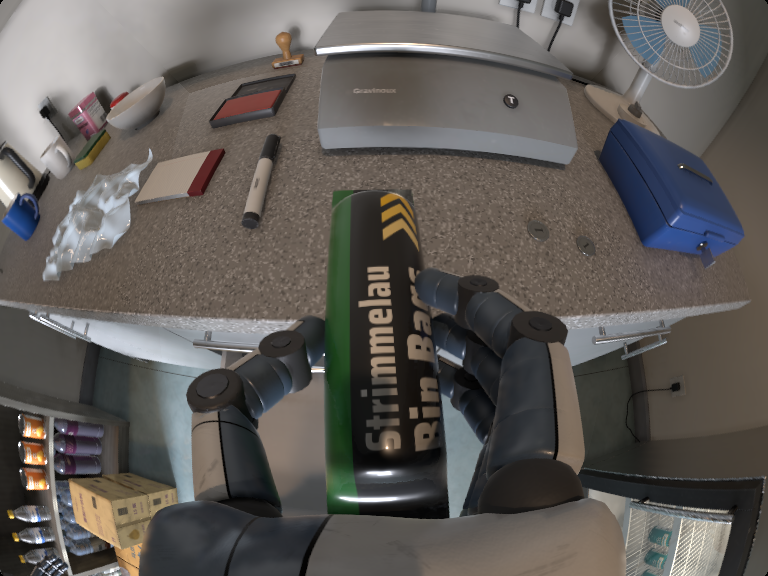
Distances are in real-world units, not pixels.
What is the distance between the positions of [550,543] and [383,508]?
0.330ft

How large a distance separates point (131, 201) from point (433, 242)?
0.41 m

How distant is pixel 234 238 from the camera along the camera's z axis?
0.25 metres

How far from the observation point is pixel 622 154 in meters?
0.25

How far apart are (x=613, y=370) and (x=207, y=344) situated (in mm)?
1548

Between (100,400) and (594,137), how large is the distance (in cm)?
219.7

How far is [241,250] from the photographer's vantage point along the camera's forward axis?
9.59 inches

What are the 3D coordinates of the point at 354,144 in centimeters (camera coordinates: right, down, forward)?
(-3.1, -15.2, 27.9)

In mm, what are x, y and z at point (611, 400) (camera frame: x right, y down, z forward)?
(1064, 526, 979)

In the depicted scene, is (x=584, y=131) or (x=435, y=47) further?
(x=584, y=131)

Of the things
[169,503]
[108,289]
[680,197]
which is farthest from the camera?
[169,503]

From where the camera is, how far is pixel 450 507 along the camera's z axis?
84.6cm

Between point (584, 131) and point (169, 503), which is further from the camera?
point (169, 503)

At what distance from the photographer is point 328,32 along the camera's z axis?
10.33 inches

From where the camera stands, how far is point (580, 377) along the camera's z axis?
3.404ft

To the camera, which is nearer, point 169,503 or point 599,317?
point 599,317

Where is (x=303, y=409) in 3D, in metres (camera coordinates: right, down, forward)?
(-0.179, 0.270, 0.585)

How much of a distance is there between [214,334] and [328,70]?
424 millimetres

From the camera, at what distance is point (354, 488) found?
91mm

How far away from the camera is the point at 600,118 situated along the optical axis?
0.37 m

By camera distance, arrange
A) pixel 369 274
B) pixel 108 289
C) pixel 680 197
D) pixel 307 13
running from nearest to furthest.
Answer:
1. pixel 369 274
2. pixel 680 197
3. pixel 108 289
4. pixel 307 13

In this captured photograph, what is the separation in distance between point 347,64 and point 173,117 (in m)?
0.40

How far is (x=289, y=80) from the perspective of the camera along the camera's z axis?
389 mm
